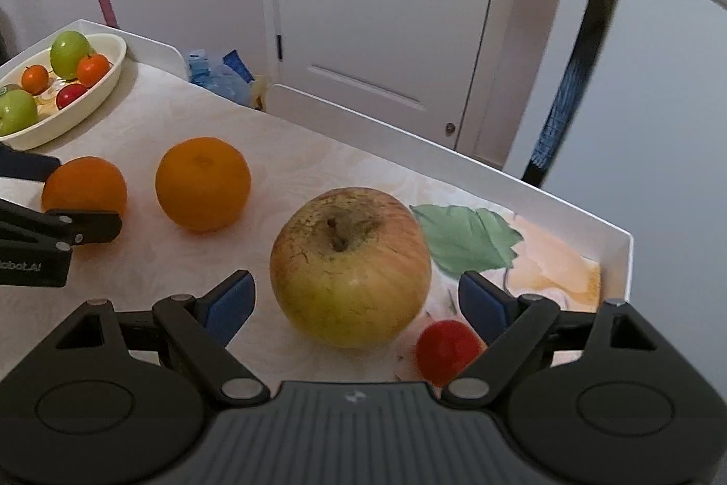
The red fruit located at (x=71, y=92) sits 28.7 cm from the camera.
To fit around the apple located at (x=350, y=269), the fingers should spread 6.8 cm.
The estimated depth of the apple located at (x=350, y=269) from the camera is 14.5 cm.
